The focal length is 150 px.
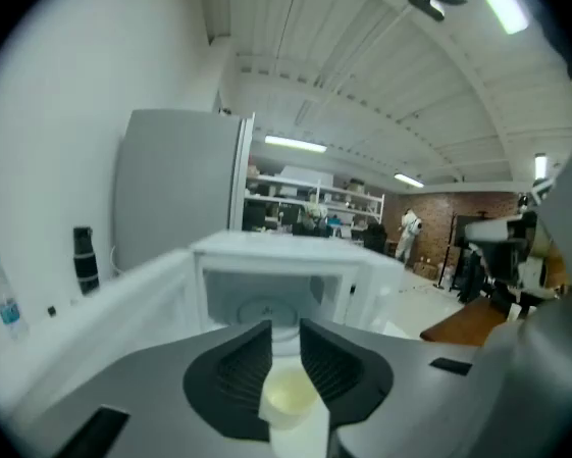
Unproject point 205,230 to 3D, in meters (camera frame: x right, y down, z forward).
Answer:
(-0.329, 0.001, 0.592)

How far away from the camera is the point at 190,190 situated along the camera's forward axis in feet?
1.82

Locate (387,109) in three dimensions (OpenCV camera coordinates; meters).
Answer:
(1.531, -1.860, 1.789)

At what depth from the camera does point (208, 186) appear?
22.79 inches

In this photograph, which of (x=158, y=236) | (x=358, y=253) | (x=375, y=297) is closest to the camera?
(x=375, y=297)

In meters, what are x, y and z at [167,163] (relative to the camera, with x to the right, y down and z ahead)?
(-0.468, -0.267, 0.510)

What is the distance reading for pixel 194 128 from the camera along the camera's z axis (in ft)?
1.73

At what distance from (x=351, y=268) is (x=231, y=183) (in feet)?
1.80

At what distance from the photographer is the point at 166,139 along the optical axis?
1.620 ft

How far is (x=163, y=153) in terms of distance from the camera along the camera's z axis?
1.633ft

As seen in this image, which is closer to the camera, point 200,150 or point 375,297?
point 375,297

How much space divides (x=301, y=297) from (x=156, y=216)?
64.8 cm

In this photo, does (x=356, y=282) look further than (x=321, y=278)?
No

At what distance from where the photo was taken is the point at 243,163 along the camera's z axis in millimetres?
609

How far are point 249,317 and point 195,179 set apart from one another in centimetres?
54.8

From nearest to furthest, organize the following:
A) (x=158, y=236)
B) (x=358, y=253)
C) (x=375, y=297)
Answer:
(x=375, y=297)
(x=358, y=253)
(x=158, y=236)

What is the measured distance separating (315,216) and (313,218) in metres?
0.03

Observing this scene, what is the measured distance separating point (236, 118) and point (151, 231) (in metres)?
0.58

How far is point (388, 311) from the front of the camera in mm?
293

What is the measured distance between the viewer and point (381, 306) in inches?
11.17

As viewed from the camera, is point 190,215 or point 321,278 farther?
point 190,215

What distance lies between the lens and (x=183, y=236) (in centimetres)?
56.1

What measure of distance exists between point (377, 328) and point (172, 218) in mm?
767
